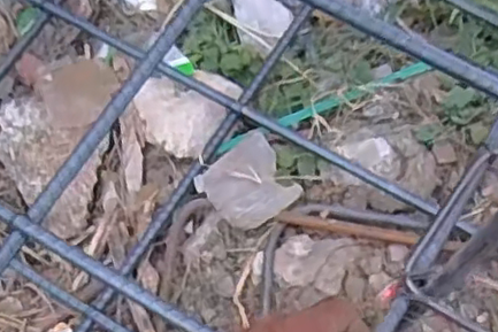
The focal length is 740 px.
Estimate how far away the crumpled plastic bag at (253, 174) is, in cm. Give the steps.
Endpoints: (213, 207), (276, 154)
True size ~ 6.1 cm
Size in the image = sqrt((276 - 213)**2 + (207 - 154)**2) = 82 px
Depth = focal length * true size / size in the image = 740 * 6.1 / 82 = 55.0 cm
